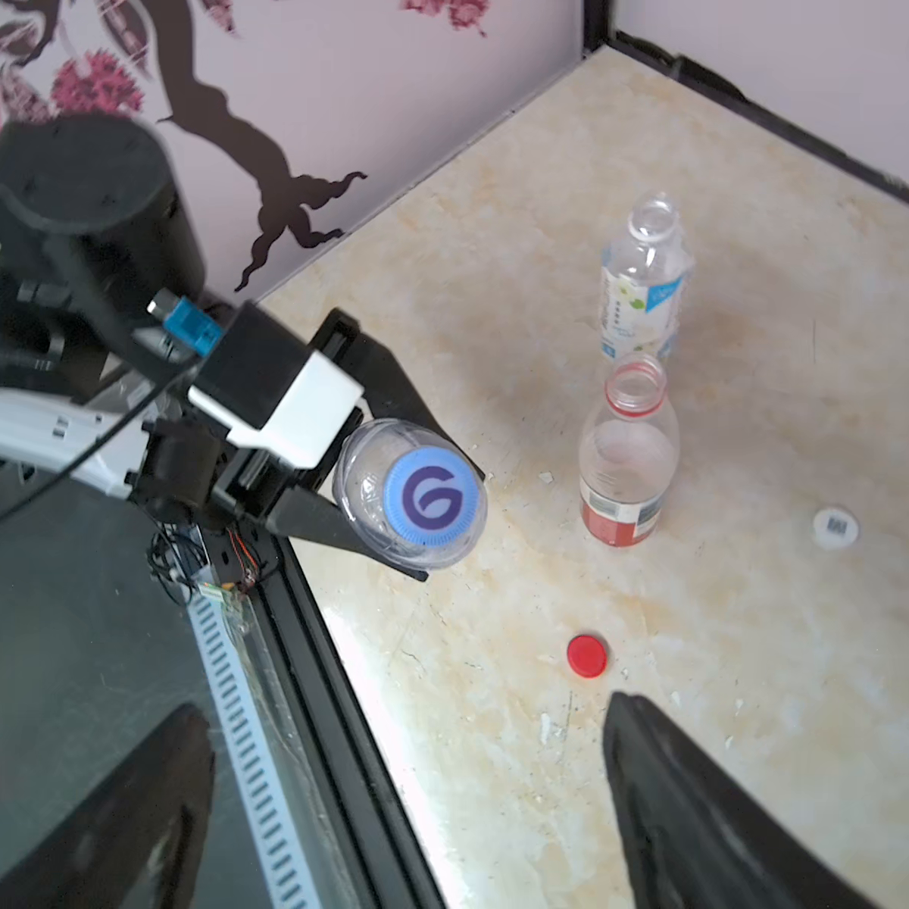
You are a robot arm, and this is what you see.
**Question:** Destination is the taller white-green-labelled bottle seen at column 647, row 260. Moving the blue cap seen at column 429, row 497 there: closer to the camera or farther from the camera?
**Answer:** Farther

**Question:** left or right: which way should the taller white-green-labelled bottle move to be centred horizontally in the shot?
**Answer:** Left

**Question:** Which direction, right or left, would a robot push the taller white-green-labelled bottle to get it to the blue cap seen at column 429, row 497?
**Answer:** Left

